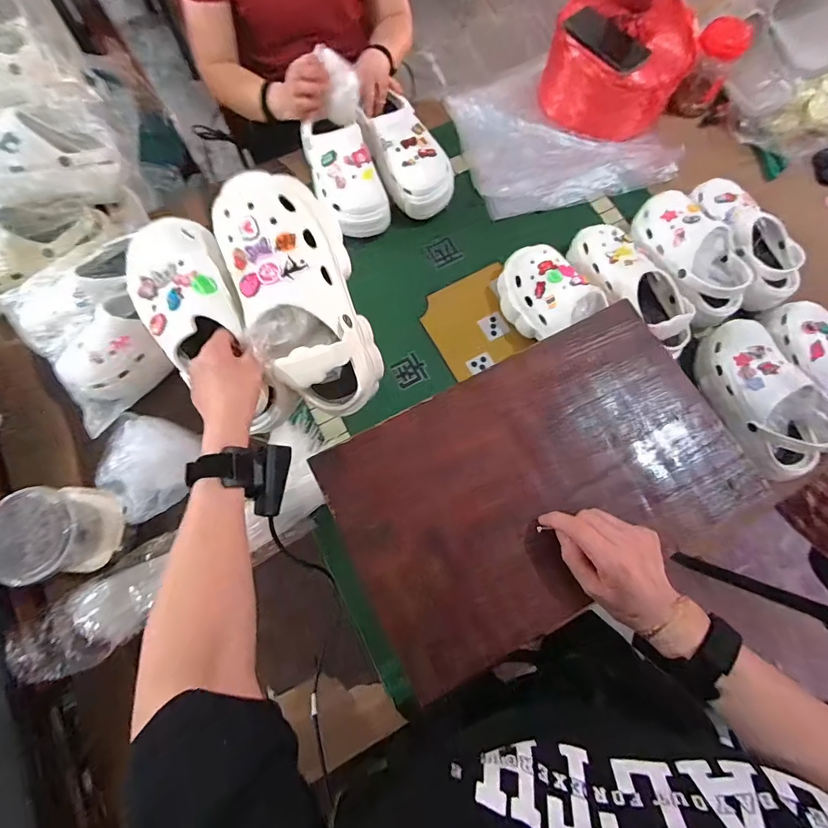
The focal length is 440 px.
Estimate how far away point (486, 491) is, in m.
0.434
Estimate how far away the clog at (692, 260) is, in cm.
75.5
